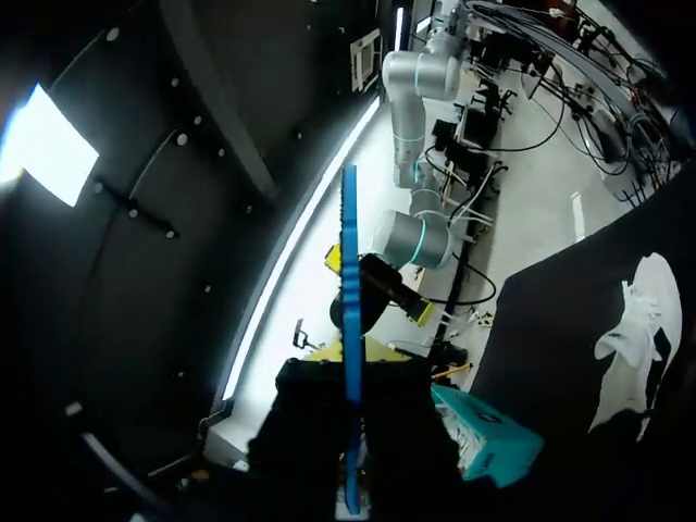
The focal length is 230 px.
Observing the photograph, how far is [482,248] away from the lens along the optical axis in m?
2.75

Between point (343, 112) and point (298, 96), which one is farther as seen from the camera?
point (343, 112)

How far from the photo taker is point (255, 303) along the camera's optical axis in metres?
2.90

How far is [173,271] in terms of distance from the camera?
85.13 inches

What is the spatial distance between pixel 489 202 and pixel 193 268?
4.25 meters

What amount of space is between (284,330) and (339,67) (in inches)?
190.99

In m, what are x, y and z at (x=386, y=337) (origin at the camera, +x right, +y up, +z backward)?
(0.456, -1.121, -2.974)

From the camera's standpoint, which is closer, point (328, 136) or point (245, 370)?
point (245, 370)

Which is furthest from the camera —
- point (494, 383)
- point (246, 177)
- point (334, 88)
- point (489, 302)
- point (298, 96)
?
point (334, 88)

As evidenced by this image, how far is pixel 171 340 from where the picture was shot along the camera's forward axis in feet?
7.46

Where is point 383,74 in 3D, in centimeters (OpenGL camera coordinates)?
(7.1, 42.9, -41.5)

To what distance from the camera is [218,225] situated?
2710 millimetres

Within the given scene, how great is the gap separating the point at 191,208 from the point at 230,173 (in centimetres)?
69.3

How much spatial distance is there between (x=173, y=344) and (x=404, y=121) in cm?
361.4

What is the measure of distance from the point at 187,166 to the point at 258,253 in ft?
5.47

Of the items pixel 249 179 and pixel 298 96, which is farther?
pixel 298 96

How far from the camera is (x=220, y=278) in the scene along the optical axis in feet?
10.11

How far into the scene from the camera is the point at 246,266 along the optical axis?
3.15m

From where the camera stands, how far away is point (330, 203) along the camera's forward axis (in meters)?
3.56

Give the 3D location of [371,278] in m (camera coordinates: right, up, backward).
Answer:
(0.023, -0.030, -0.294)

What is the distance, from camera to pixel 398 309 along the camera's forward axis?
307.9 cm

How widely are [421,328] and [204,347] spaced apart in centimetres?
332.2

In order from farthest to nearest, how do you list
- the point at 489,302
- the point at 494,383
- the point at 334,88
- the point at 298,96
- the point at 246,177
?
the point at 334,88, the point at 298,96, the point at 246,177, the point at 489,302, the point at 494,383
